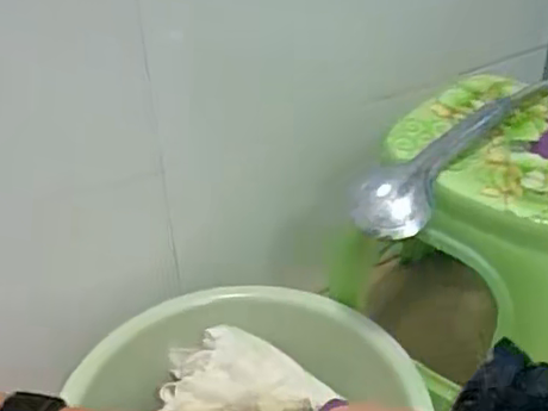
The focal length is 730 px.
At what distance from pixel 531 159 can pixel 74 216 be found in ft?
1.631

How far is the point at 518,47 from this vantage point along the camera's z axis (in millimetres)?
1010

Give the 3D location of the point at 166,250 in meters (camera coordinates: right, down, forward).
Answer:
(-0.126, 0.056, 0.881)

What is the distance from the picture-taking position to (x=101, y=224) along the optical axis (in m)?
0.847

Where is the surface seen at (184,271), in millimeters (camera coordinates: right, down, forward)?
(-108, 82, 901)

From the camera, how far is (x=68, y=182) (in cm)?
80.8

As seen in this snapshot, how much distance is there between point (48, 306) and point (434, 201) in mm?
490

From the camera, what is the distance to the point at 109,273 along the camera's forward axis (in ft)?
2.909

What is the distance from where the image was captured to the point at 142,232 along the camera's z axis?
2.825ft

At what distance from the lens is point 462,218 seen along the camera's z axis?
0.675m

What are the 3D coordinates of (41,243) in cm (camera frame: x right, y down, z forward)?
(-26.0, 4.6, 85.4)

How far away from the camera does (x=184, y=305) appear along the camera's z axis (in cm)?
85.6

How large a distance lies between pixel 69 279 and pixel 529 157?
1.776ft

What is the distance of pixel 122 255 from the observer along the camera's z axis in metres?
0.875

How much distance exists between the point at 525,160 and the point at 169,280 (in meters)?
0.444

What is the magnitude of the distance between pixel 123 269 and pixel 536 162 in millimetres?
488

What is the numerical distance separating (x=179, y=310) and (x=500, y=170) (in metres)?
0.397

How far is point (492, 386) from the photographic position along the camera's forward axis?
201mm
